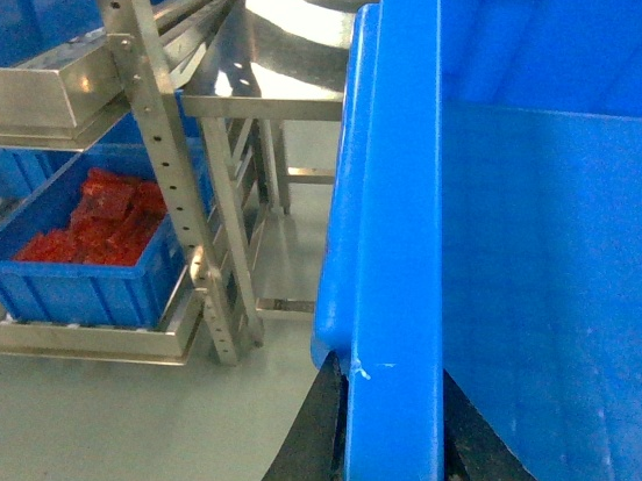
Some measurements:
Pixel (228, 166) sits 924 millimeters from the camera.
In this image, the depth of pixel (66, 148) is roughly 628 millimeters.
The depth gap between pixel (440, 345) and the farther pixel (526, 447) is 141 millimeters.
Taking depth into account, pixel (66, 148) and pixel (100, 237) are 499 millimeters apart.
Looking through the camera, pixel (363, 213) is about 86 millimeters away.
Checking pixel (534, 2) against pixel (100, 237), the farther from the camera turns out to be pixel (100, 237).
